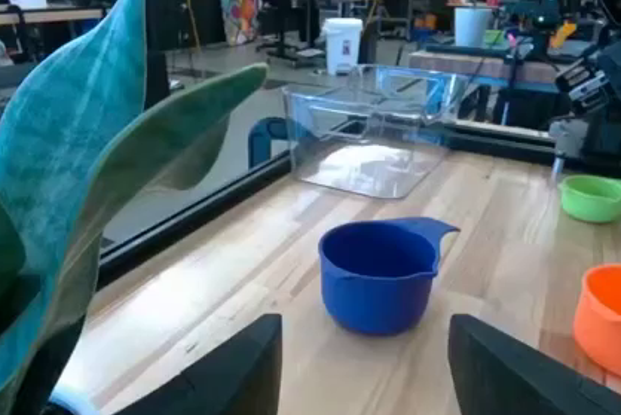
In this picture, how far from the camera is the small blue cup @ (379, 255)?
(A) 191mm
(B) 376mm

B

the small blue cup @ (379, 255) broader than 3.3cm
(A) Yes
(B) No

A

